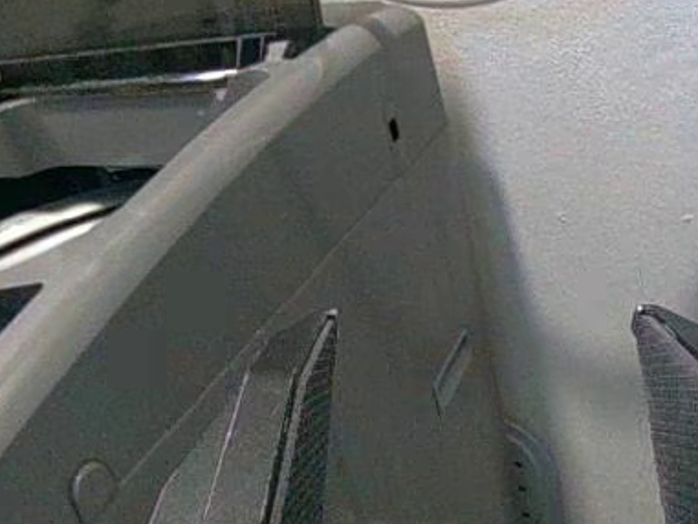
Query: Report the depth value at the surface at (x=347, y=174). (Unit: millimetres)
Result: 450 mm
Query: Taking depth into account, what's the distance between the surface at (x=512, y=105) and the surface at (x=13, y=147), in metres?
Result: 0.444 m
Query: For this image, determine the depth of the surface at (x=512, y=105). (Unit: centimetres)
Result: 63.2 cm
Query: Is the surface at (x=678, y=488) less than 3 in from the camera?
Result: no
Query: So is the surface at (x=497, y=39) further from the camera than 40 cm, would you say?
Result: yes
